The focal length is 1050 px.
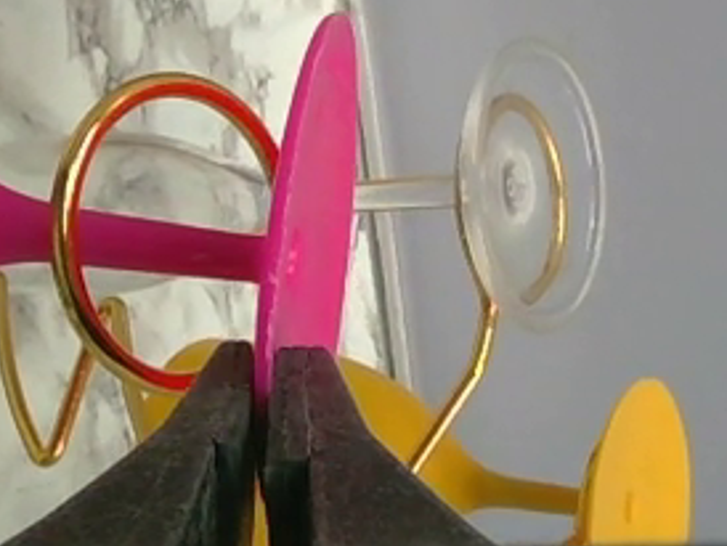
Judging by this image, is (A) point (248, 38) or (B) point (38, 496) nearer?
(B) point (38, 496)

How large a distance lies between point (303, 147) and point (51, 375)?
391mm

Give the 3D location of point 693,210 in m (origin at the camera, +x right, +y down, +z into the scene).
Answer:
(0.196, -0.038, 0.630)

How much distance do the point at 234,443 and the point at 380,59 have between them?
2.111 ft

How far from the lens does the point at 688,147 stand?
624 millimetres

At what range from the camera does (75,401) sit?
0.975 feet

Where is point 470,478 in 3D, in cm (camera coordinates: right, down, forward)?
(3.2, 6.3, 32.4)

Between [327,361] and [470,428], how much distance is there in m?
0.636

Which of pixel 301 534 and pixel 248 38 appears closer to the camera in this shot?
pixel 301 534

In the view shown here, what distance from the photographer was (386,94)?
2.403 feet

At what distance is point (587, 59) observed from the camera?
0.646 m

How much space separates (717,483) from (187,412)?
609 millimetres

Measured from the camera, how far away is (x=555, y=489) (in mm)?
308

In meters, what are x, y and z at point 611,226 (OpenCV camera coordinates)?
(0.155, -0.030, 0.662)

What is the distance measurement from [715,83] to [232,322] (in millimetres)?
312

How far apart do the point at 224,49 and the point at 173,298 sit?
0.148 meters

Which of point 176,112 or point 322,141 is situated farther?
point 176,112

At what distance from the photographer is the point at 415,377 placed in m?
0.767

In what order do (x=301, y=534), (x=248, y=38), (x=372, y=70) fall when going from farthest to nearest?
(x=372, y=70) → (x=248, y=38) → (x=301, y=534)

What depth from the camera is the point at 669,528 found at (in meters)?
0.319

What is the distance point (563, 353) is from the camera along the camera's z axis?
702mm

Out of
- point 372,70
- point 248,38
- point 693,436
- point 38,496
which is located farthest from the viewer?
point 372,70

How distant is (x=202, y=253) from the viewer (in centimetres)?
15.6
